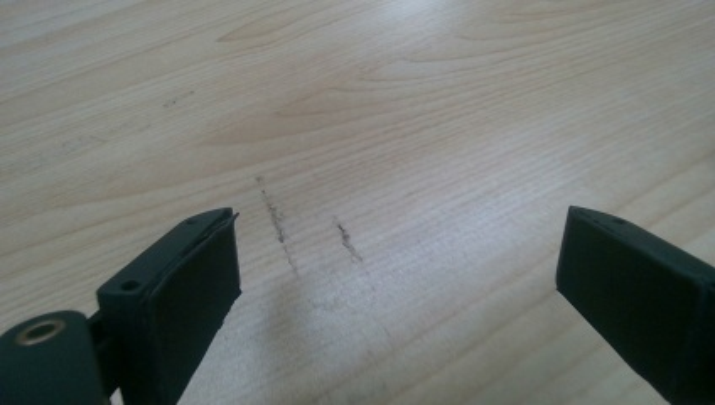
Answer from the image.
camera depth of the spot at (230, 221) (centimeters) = 8.9
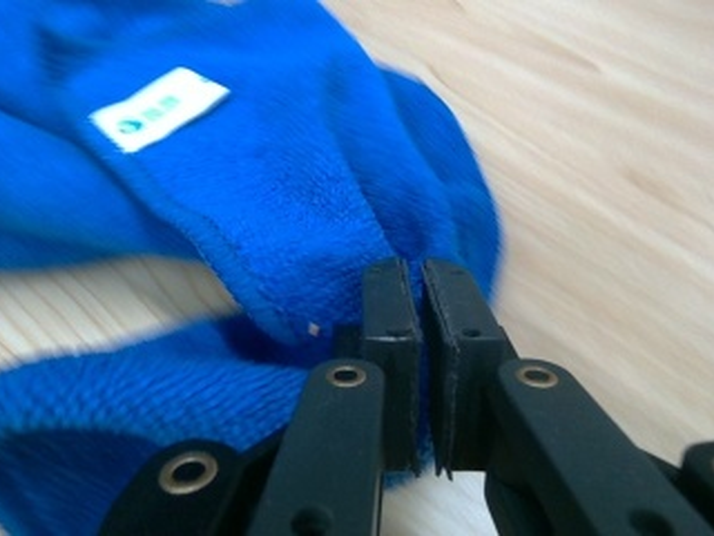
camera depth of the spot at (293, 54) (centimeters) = 16.1
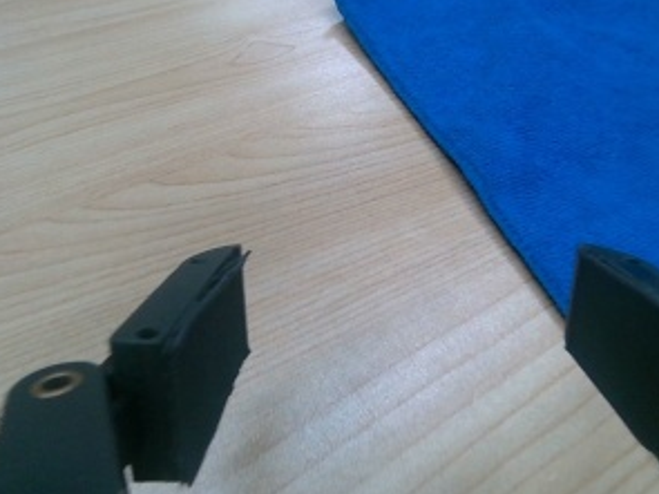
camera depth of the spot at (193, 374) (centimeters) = 7.4
